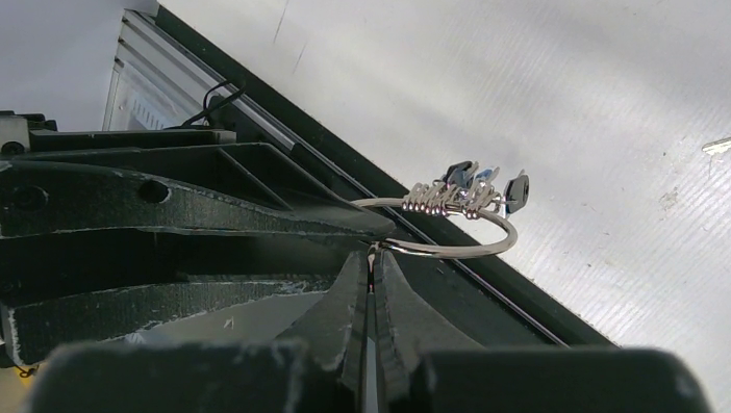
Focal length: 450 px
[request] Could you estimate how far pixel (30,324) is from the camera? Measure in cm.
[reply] 13.9
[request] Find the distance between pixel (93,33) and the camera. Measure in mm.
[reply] 604
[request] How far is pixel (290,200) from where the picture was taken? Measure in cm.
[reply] 17.6
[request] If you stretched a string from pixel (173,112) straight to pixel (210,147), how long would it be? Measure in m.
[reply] 0.460
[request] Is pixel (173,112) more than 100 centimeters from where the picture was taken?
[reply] Nope.
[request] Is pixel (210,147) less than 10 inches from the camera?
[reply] Yep.
